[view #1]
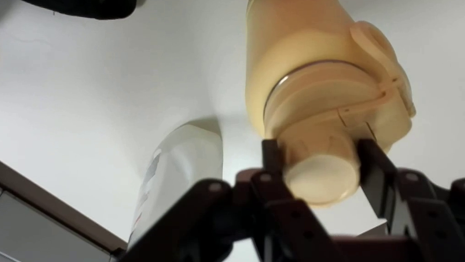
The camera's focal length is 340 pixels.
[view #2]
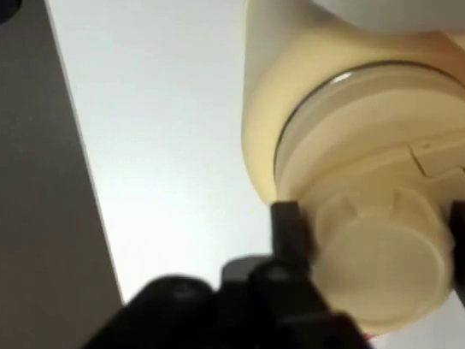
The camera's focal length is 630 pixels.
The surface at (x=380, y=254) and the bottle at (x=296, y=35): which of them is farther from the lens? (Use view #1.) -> the bottle at (x=296, y=35)
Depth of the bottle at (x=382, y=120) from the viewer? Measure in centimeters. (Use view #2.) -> approx. 16.9 cm
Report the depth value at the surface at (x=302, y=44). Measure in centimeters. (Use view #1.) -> approx. 18.4 cm
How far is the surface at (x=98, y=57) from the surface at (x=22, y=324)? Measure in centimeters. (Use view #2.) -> approx. 155.3 cm
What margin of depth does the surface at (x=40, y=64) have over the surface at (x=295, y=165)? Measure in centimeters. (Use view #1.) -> approx. 27.7 cm
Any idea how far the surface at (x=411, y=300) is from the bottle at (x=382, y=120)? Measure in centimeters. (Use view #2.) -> approx. 4.8 cm
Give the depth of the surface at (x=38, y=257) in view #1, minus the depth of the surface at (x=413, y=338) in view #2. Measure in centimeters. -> 119.7 cm
